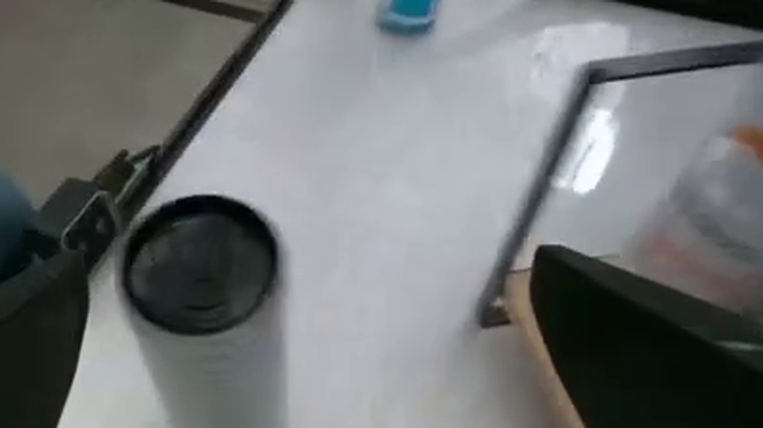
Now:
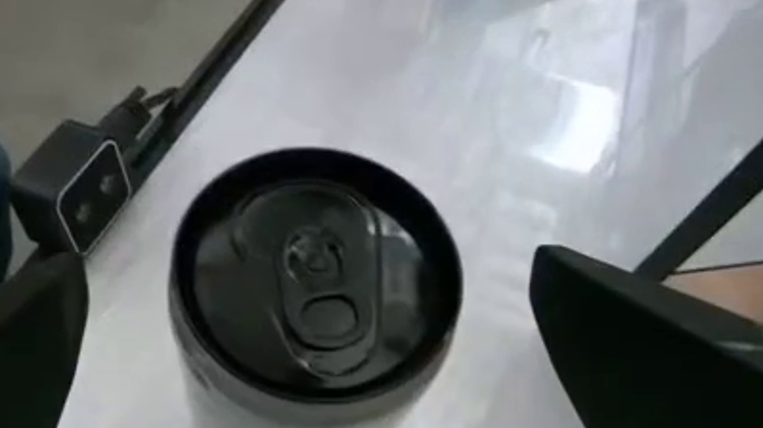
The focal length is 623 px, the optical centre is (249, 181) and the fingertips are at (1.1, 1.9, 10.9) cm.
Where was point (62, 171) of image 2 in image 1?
[66, 215]
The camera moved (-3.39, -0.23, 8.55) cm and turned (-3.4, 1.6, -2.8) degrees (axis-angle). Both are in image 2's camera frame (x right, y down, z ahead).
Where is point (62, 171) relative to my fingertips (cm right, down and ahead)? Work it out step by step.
Match in image 1: (66, 215)
Lens distortion: small
Corrected for the turn = (66, 215) rotated by (3.4, -1.6, 2.8) degrees = (47, 169)
Parallax in x = 47 - 62 = -15 px
Pixels from centre = 47 - 249 = -202 px
Depth = (focal length × move right - pixels from centre × move ahead) / parallax = (623 × (-3.39) - (-202) × 8.55) / (-15) = (-2111.97 - (-1727.1)) / (-15) = -384.87 / (-15) = 25.7 cm
Right of the camera = (x - centre x) × depth / focal length = (62 - 249) × 25.7 / 623 = -7.7 cm
Down from the camera = (y - centre y) × depth / focal length = (171 - 181) × 25.7 / 623 = -0.4 cm
From the fingertips = (right, down, depth) - fingertips = (-7.7, -0.4, 25.7) - (1.1, 1.9, 10.9) = (-8.8, -2.3, 14.8) cm
Between the fingers? no
